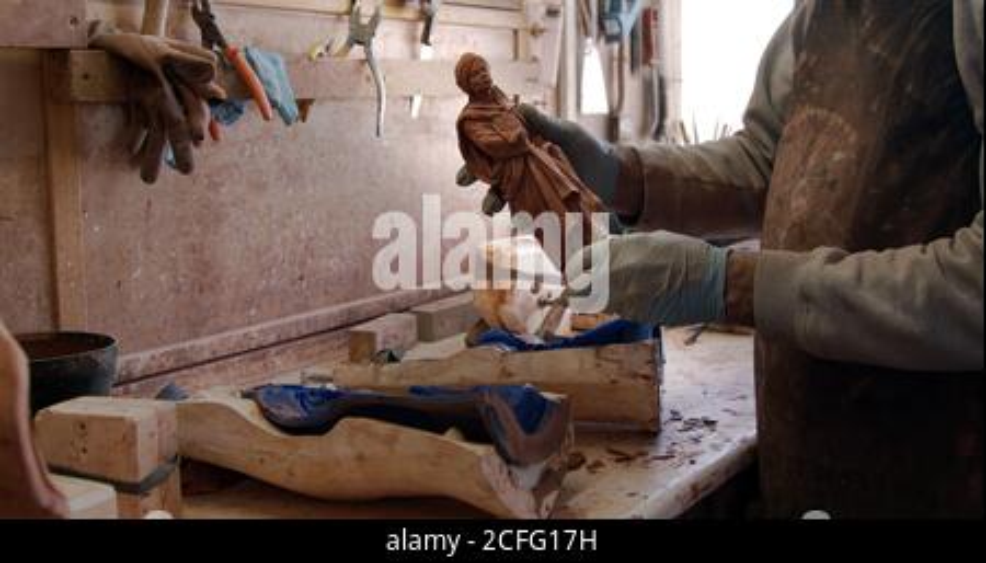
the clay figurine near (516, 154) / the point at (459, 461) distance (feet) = 1.5
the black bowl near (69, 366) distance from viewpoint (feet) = 6.4
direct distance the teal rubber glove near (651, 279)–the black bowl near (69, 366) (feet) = 2.2
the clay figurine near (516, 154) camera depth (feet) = 6.9
